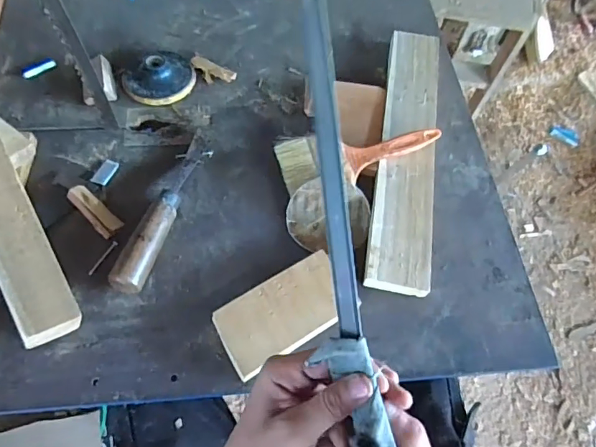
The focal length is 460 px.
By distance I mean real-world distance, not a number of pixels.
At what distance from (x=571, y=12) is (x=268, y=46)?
5.765 feet

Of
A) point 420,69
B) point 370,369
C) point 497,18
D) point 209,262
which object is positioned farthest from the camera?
point 497,18

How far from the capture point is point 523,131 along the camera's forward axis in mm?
1700

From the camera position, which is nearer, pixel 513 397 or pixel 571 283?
pixel 513 397

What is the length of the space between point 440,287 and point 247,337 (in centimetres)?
21.2

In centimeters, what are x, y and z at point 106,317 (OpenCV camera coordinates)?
(-18.8, 9.2, 45.1)

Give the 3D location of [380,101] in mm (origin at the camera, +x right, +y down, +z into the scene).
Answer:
(107, -158, 594)

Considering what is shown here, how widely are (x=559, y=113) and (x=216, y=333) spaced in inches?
69.35

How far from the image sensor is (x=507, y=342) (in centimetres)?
46.6

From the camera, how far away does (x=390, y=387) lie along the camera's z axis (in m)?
0.266

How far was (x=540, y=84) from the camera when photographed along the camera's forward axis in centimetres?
177.2

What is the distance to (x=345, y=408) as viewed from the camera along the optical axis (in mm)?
253

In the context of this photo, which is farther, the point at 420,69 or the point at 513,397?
the point at 513,397

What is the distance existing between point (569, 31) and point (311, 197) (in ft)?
6.224

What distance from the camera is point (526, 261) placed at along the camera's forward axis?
55.53 inches

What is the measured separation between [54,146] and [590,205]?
1624mm

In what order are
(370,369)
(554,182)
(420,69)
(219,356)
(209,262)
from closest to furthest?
(370,369) → (219,356) → (209,262) → (420,69) → (554,182)

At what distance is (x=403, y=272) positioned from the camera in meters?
0.472

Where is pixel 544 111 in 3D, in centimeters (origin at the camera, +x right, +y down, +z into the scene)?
(93.9, -42.8, 174.5)

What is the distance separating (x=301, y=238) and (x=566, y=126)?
1.620m

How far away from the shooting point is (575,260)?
1.435 m

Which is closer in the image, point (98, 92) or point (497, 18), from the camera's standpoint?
point (98, 92)

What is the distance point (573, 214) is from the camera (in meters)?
1.536
